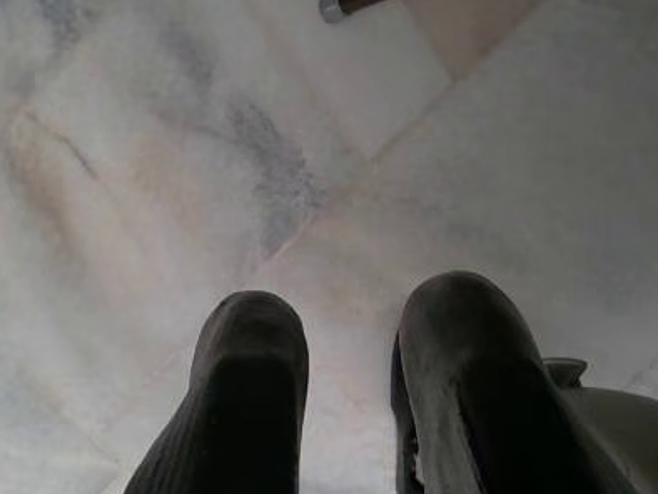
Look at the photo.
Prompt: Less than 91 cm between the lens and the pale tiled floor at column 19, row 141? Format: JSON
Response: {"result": true}

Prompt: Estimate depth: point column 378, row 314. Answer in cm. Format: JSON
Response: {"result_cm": 66.1}

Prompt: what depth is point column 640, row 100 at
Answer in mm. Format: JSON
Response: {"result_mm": 659}

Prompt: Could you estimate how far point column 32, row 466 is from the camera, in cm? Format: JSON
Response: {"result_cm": 66.9}

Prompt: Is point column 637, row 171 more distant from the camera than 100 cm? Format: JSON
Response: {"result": false}

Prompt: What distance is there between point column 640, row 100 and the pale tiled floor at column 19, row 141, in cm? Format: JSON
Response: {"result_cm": 58.7}

